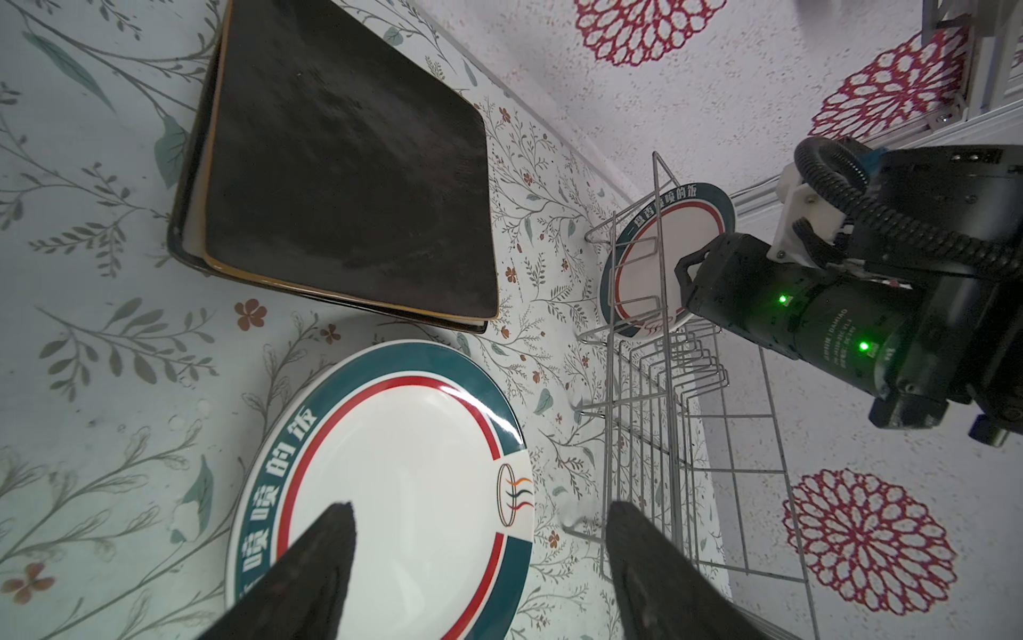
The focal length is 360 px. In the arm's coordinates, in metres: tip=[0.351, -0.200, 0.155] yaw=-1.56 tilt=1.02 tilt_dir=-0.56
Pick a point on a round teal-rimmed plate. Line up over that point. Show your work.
Round teal-rimmed plate: pixel (399, 436)
Going straight down, the gripper lands at: (305, 488)
Gap right in the image ≈ 0.061 m
Gap up in the image ≈ 0.026 m
Image right, in the arm's axes = (cos(yaw), sin(yaw)) = (cos(-1.56), sin(-1.56)) = (0.011, -1.000)
Image up, in the arm's axes = (-sin(yaw), cos(yaw)) = (1.000, 0.011)
Move = gap right · image right + gap up · image up = 0.061 · (0.011, -1.000) + 0.026 · (1.000, 0.011) = (0.027, -0.061) m
Target = tip + move = (0.351, -0.200) + (0.027, -0.061) = (0.378, -0.261) m
Length of the move = √(0.027² + (-0.061)²) = 0.067 m
Lined up already (within 0.02 m)? 0.067 ≥ 0.02, so no
